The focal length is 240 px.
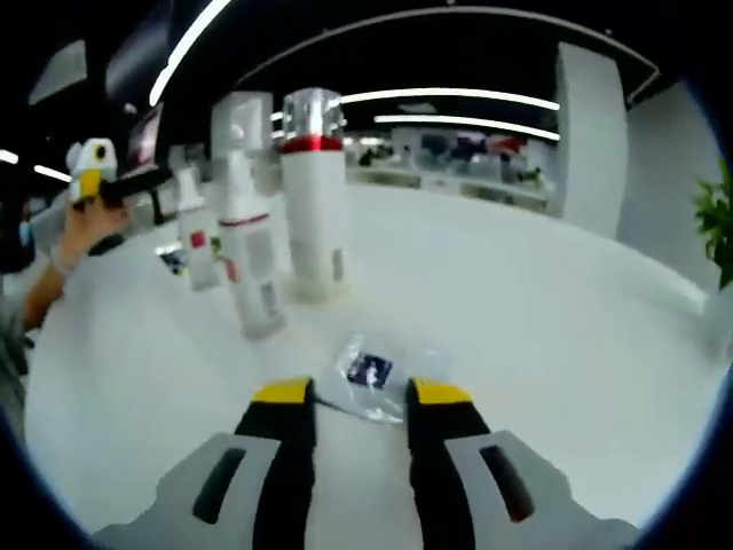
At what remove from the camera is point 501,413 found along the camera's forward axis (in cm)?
10.9

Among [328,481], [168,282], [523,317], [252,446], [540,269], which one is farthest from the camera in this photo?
[540,269]

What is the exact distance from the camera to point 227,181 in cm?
11.9

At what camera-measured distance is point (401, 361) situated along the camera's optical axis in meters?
0.152

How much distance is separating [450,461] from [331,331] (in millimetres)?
140

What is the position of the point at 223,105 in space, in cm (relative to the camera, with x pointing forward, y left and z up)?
(319.6, 261.1, 315.8)

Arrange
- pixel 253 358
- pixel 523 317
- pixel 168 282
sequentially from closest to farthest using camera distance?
1. pixel 253 358
2. pixel 523 317
3. pixel 168 282

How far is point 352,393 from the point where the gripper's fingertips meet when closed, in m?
0.022

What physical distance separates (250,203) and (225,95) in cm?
526.1

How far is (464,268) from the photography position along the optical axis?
0.926 ft

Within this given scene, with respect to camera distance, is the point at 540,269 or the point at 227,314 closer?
the point at 227,314

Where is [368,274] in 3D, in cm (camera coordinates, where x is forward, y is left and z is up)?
(26.4, -0.5, 0.0)

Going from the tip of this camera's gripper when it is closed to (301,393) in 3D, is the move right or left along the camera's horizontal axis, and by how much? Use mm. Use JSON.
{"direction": "left", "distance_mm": 37}

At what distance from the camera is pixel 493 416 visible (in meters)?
0.109

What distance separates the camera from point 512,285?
0.245 meters

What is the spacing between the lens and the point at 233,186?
0.389ft

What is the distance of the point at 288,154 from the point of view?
0.525 ft

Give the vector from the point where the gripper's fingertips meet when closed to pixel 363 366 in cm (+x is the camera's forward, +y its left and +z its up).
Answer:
(2.1, 1.1, -0.3)

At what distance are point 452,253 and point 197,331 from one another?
31.8 cm

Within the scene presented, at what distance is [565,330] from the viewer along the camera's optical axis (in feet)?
0.551

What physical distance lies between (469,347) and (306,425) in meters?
0.133

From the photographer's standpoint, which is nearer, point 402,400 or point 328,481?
point 328,481

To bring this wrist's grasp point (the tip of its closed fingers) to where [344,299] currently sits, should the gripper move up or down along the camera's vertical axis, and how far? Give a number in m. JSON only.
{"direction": "up", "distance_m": 0.032}

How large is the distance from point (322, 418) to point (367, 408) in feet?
0.083

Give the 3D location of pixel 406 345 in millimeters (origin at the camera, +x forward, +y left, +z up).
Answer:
(167, -30, -51)

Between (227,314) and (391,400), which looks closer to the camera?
(391,400)

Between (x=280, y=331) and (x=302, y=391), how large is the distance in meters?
0.090
